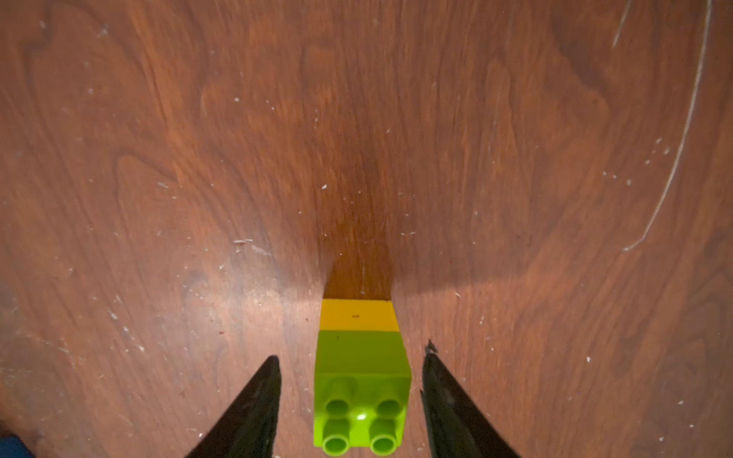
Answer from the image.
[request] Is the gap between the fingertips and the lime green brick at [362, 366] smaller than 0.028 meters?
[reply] yes
